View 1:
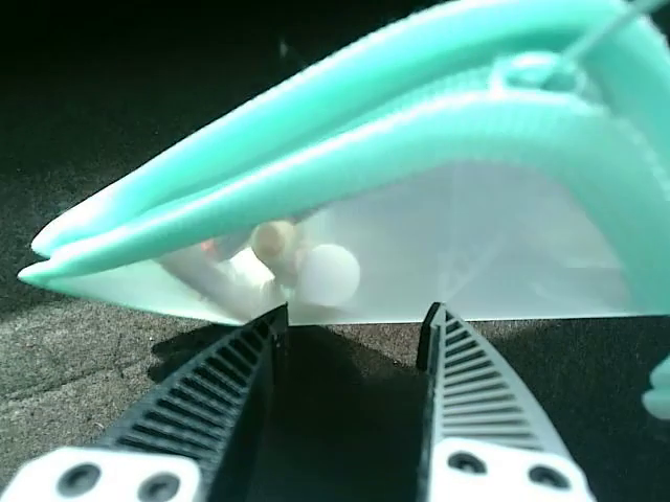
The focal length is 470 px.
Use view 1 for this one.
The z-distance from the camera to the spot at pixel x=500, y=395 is 4 inches.
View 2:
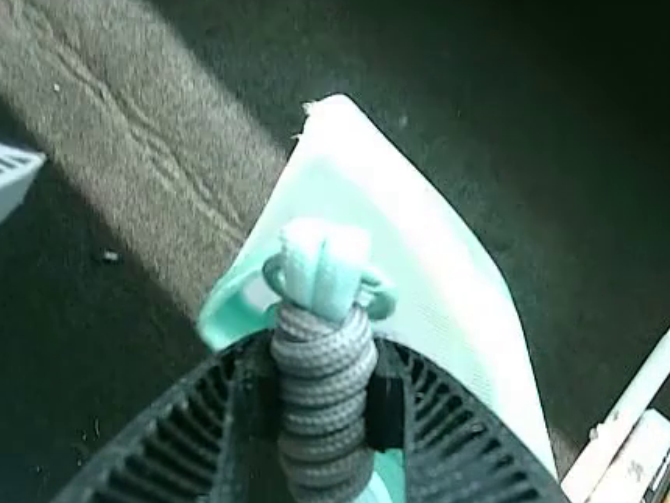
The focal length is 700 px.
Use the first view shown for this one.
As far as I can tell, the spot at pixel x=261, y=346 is 5 inches from the camera.
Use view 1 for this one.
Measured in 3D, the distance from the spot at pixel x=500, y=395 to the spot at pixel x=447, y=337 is 1 inch.
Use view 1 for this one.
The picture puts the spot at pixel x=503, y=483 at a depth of 3 inches.
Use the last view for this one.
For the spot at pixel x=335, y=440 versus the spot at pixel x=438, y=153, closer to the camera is the spot at pixel x=335, y=440.
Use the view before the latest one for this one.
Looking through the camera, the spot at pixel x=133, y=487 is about 3 inches away.
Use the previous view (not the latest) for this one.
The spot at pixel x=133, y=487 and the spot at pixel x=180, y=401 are 1 inch apart.
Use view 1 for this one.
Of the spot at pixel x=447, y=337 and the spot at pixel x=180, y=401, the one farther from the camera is the spot at pixel x=447, y=337.
